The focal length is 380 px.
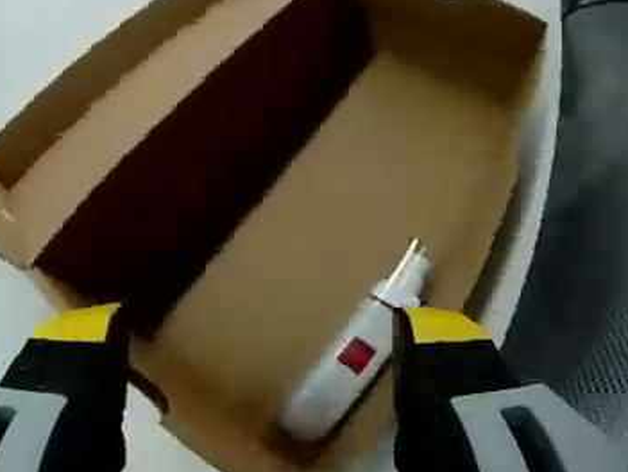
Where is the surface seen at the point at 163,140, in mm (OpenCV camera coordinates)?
(-75, -47, 175)

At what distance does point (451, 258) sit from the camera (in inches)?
8.98

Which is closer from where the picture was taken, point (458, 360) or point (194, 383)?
point (458, 360)

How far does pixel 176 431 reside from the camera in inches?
4.82

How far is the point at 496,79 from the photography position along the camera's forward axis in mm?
254

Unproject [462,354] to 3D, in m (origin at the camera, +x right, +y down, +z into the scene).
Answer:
(0.039, 0.032, 0.091)

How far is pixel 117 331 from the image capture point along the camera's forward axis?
0.326ft

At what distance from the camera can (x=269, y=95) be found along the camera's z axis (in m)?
0.225

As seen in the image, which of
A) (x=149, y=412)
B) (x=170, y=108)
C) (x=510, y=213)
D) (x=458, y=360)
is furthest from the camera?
(x=510, y=213)

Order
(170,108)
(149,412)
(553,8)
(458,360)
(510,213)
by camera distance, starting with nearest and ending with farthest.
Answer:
1. (458,360)
2. (170,108)
3. (149,412)
4. (510,213)
5. (553,8)

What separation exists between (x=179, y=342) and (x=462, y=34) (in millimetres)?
280

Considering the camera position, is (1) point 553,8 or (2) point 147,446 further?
(1) point 553,8

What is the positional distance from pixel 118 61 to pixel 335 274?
0.238m

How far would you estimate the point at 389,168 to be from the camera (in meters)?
0.252

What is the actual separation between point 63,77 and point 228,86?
0.508ft

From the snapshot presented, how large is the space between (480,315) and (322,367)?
4.16 inches

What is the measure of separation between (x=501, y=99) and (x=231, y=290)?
0.805 feet

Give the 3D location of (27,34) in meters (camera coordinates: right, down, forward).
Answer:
(-0.367, -0.245, 0.334)

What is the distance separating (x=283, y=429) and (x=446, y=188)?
0.586ft

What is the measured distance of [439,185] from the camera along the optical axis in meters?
0.247

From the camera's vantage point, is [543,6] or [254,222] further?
[543,6]

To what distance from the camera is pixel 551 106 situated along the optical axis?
274 millimetres

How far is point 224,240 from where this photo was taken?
23.5 centimetres
